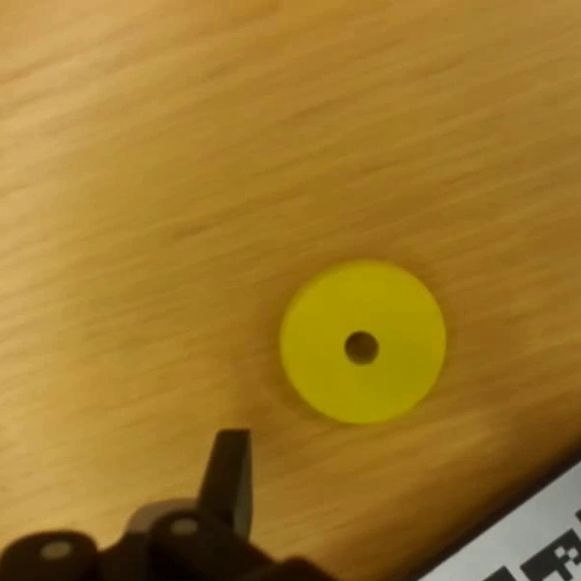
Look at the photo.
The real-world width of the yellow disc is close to 3.6 centimetres.
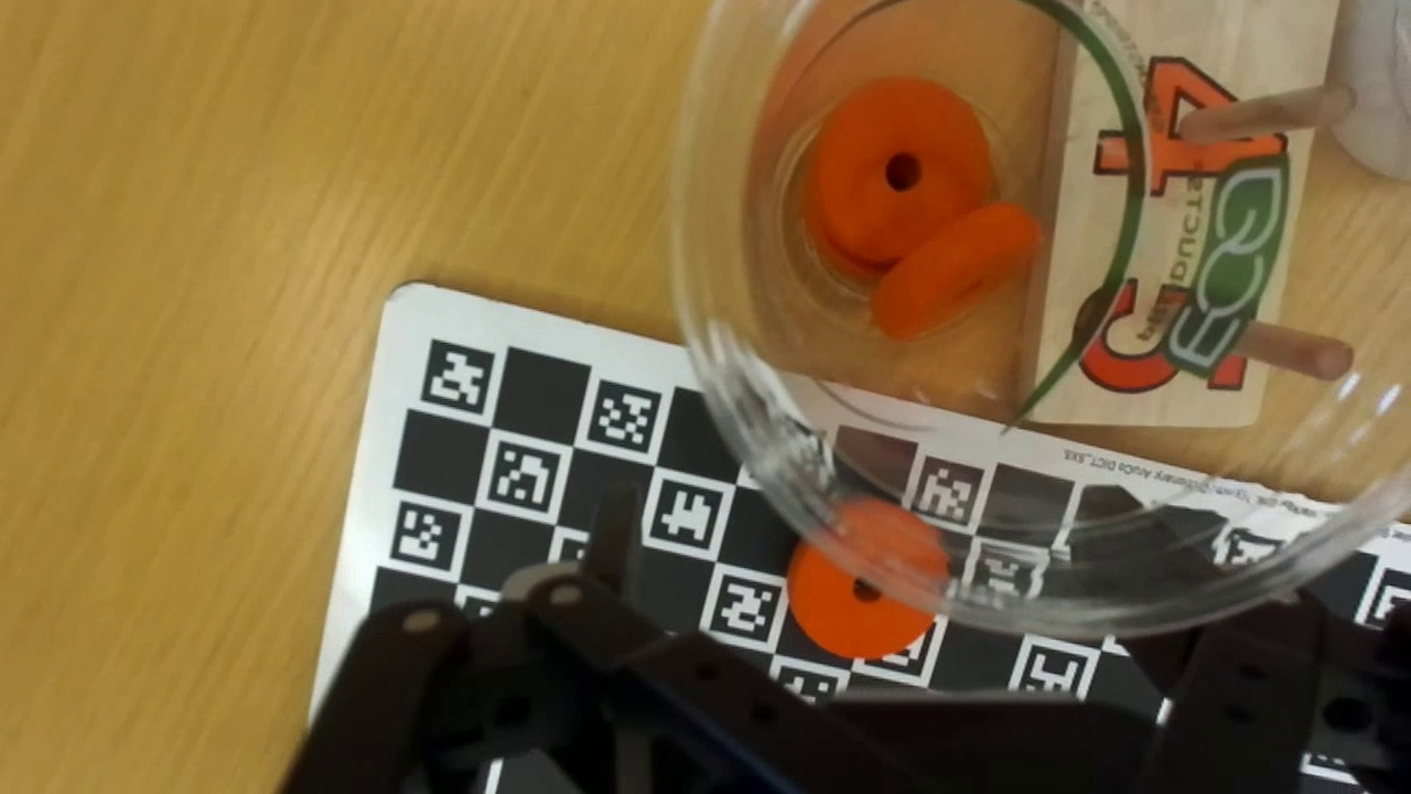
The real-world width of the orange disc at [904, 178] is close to 3.6 centimetres.
